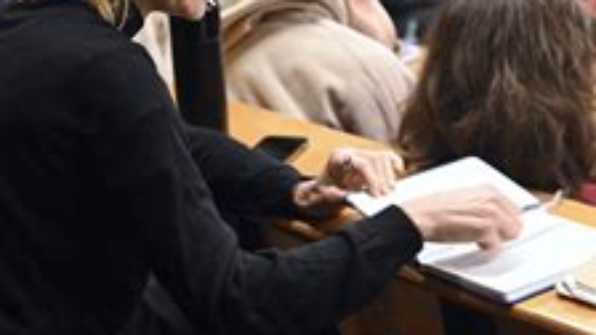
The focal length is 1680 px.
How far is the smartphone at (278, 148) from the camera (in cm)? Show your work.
Edge pixels: (254, 146), (304, 149)
Physical span across the view ≈ 8.8 cm
Span in the image = √((304 − 254)² + (149 − 146)²) = 50 px
Depth = focal length × physical span ÷ span in the image = 1680 × 8.8 ÷ 50 = 295.7 cm
